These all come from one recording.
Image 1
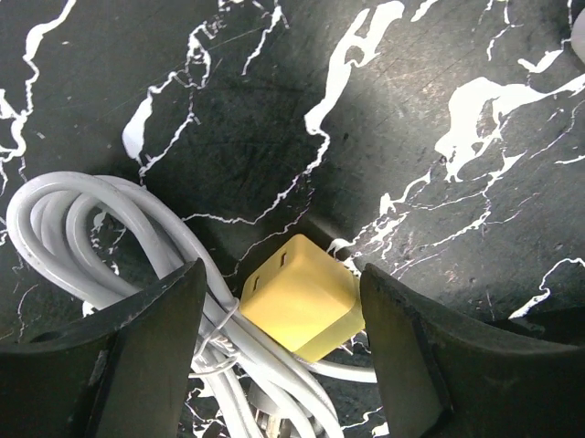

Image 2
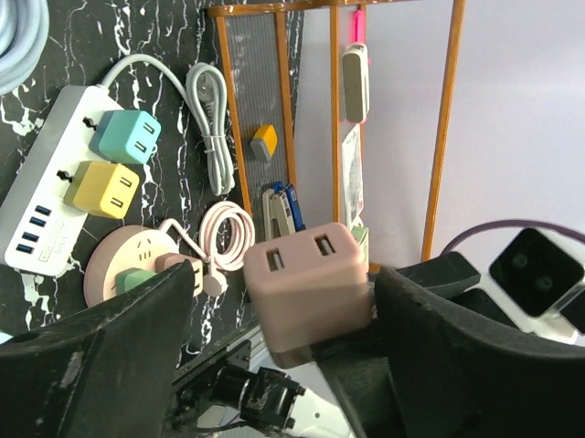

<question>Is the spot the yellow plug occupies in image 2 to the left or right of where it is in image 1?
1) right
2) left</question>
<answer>2</answer>
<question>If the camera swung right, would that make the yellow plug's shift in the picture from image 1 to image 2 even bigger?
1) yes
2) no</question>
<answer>1</answer>
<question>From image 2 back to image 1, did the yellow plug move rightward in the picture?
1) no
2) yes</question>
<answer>2</answer>
